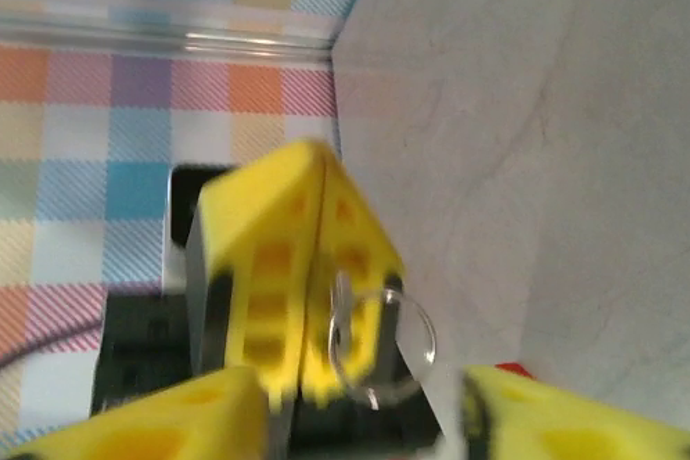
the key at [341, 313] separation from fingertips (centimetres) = 4
